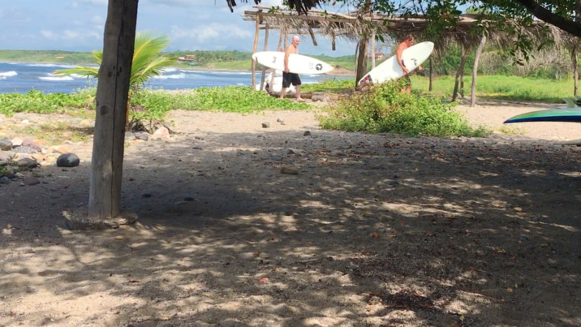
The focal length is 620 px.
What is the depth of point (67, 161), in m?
6.54
